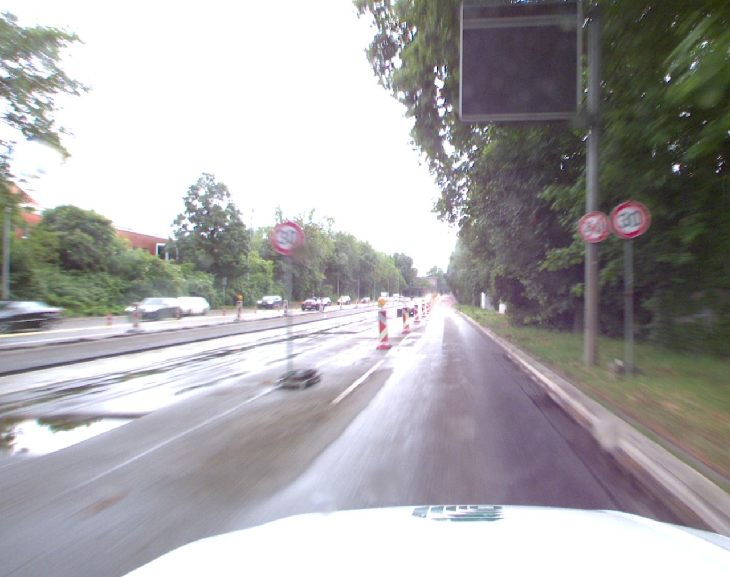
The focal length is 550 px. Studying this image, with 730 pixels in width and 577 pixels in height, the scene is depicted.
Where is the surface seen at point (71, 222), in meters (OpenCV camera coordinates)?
(-21.22, -4.76, 45.10)

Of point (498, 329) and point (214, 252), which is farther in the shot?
point (214, 252)

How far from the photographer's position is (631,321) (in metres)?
16.2

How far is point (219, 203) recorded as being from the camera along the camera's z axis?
6574 centimetres

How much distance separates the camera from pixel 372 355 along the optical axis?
15.5m

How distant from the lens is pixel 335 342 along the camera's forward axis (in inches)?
790

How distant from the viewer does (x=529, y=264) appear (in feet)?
61.3

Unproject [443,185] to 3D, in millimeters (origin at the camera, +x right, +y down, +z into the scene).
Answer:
(4503, -5628, 30346)

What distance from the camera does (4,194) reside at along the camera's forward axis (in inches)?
1183

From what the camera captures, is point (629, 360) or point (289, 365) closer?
point (629, 360)

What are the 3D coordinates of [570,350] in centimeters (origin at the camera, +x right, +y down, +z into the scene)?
(523, 154, 1328)

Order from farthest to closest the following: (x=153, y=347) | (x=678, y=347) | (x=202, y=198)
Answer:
(x=202, y=198), (x=153, y=347), (x=678, y=347)

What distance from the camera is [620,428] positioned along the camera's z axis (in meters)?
5.54

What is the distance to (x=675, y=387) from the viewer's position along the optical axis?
288 inches

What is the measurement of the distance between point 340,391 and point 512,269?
14.7 meters

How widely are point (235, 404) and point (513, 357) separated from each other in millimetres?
8008

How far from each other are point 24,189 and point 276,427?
91.2ft

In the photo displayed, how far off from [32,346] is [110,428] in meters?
12.5

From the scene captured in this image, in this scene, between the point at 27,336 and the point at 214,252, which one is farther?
the point at 214,252

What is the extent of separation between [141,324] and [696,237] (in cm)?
2266

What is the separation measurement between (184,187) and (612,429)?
6317cm

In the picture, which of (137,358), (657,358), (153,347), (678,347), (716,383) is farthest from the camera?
(153,347)

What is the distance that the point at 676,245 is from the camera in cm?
1145
